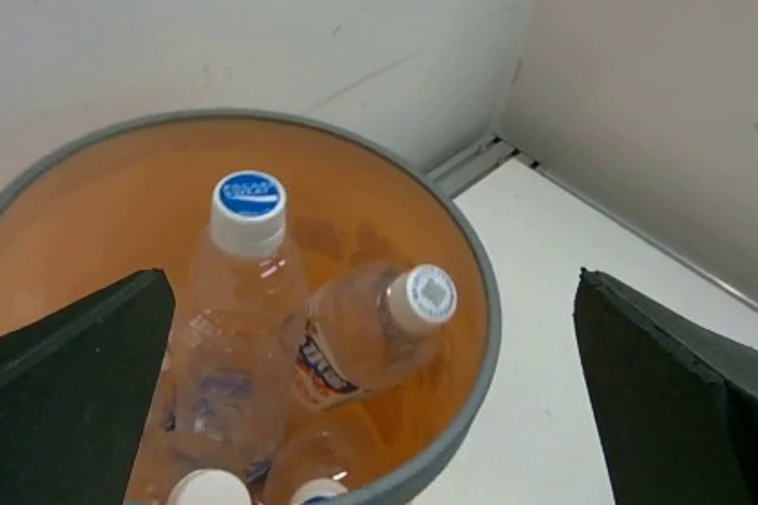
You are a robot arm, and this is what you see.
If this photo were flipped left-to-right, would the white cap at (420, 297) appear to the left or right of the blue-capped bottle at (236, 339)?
left

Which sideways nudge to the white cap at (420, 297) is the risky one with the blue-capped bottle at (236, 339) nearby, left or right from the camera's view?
left

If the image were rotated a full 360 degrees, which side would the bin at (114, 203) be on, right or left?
left

